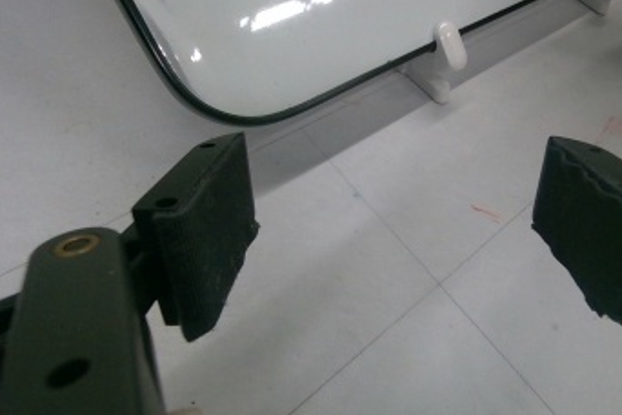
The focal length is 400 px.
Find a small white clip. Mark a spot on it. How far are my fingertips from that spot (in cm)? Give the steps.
Where the fingertips would meet: pixel (388, 179), depth ≈ 10.8 cm
Small white clip: pixel (428, 70), depth ≈ 19.6 cm
Ahead = object depth - fingertip depth = 19.6 - 10.8 = 8.8 cm
Right of the fingertips ≈ 2.4 cm
Down from the fingertips ≈ -5.8 cm
Straight-line distance = √(ahead² + right² + down²) = √(8.8² + 2.4² + (-5.8)²) = 10.8 cm
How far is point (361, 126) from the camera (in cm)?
19.0
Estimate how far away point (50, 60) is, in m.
0.18
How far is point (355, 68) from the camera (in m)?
0.16
